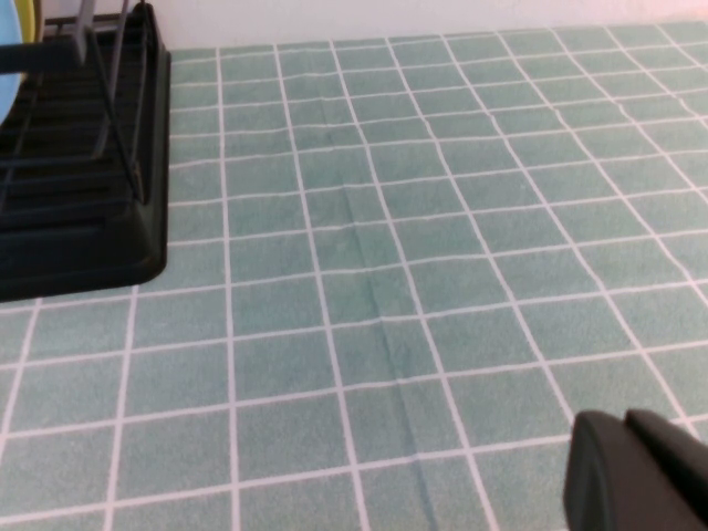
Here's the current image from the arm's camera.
camera-nearest of the spot at [433, 30] and the table at pixel [443, 278]: the table at pixel [443, 278]
the spot at [510, 356] range from camera: 341 mm
distance between the table at pixel [443, 278] and the spot at [433, 30]: 322 mm
camera depth of the spot at [704, 384]: 331 mm
viewer distance to the spot at [243, 122]: 500 mm
lens-to-spot at [487, 301] distance: 367 mm
lens-to-spot at [339, 200] distance: 431 mm
